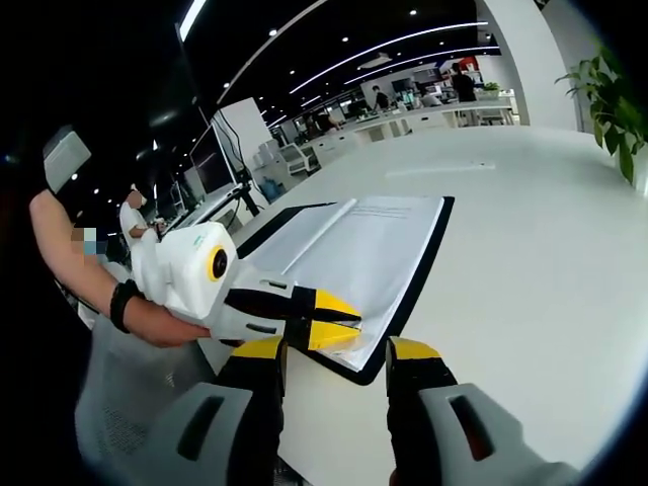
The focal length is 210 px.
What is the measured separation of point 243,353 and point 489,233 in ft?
0.928

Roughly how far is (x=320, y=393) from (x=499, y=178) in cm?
44.7

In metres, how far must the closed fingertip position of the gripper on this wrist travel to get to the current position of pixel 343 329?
0.055

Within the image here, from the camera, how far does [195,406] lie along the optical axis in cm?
4.1

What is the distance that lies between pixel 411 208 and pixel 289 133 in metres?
5.442

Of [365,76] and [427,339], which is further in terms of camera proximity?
[365,76]

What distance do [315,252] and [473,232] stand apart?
0.232 m

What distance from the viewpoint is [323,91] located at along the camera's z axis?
4.560m

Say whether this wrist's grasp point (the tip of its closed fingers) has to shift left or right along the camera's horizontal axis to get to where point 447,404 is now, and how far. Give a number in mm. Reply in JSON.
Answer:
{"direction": "right", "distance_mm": 29}

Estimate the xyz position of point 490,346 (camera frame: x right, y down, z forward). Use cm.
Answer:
(12.6, 7.9, 12.3)

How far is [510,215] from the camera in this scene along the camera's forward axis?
8.71 inches

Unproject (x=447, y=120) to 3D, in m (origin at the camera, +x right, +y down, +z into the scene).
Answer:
(1.257, -1.393, 1.802)

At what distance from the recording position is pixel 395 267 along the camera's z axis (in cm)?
23.8

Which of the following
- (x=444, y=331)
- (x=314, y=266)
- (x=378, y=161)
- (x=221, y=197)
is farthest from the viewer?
(x=378, y=161)

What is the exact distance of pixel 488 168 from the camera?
0.351 m

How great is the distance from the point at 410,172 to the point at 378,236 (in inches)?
11.11

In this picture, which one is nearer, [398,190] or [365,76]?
[398,190]

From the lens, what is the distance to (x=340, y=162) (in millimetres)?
922

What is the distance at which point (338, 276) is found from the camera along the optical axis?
26.3 centimetres

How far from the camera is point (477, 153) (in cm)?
43.9

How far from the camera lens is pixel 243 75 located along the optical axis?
2881 millimetres

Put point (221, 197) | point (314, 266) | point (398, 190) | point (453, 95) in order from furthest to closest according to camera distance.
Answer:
point (453, 95), point (221, 197), point (398, 190), point (314, 266)

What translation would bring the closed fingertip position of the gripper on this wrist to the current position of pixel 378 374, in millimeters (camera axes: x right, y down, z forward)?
(33, 42, 26)

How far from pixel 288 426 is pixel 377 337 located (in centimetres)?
11.5

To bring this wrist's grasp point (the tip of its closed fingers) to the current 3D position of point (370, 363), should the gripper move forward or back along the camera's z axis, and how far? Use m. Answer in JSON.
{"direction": "forward", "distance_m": 0.036}

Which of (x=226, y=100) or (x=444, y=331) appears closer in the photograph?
(x=444, y=331)

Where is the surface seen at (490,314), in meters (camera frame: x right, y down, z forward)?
(0.139, 0.059, 0.144)
